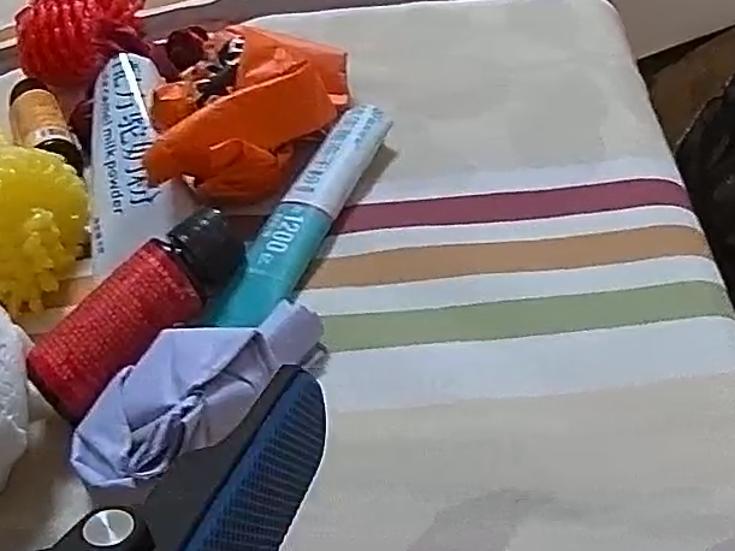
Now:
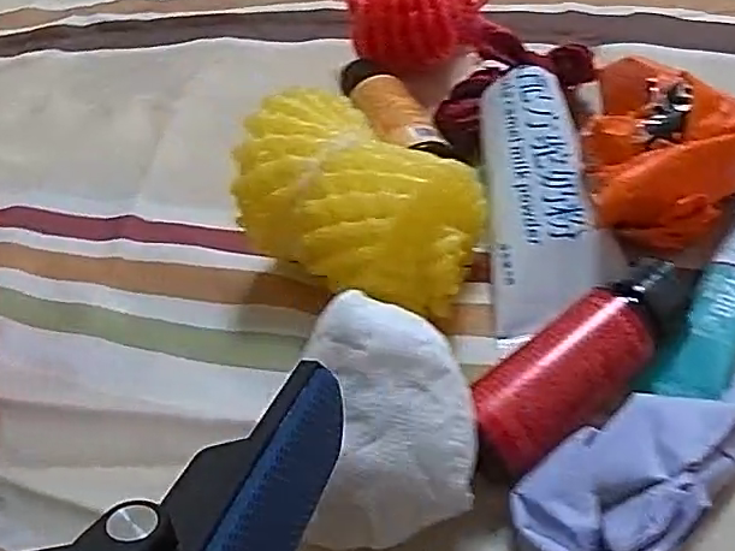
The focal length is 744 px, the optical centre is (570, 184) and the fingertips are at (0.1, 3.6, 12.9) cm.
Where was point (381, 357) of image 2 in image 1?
out of view
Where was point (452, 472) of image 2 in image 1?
out of view
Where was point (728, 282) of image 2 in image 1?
[286, 219]
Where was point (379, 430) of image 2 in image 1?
out of view
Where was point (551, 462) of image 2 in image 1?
[99, 401]
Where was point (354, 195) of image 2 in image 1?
out of view
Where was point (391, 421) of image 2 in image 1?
out of view
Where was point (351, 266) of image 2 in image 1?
out of view
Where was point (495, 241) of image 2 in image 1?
[92, 216]
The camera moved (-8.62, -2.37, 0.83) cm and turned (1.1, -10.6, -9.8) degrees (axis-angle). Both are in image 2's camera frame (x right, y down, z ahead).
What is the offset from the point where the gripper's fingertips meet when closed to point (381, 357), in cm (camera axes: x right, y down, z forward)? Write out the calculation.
Same point in image 1: out of view, so can't triangulate
Estimated depth ≈ 13.2 cm
Right of the camera ≈ -3.5 cm
Down from the camera ≈ 3.2 cm
From the fingertips = (right, down, depth) - fingertips = (-3.5, 3.2, 13.2) - (0.1, 3.6, 12.9) = (-3.6, -0.4, 0.3) cm
Would closing now pinch that exact spot? maybe
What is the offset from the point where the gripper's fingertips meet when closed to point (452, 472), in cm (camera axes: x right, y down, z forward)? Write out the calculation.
Same point in image 1: out of view, so can't triangulate
Estimated depth ≈ 13.5 cm
Right of the camera ≈ -2.3 cm
Down from the camera ≈ 5.6 cm
From the fingertips = (right, down, depth) - fingertips = (-2.3, 5.6, 13.5) - (0.1, 3.6, 12.9) = (-2.4, 2.0, 0.6) cm
Would closing now pinch that exact spot? no
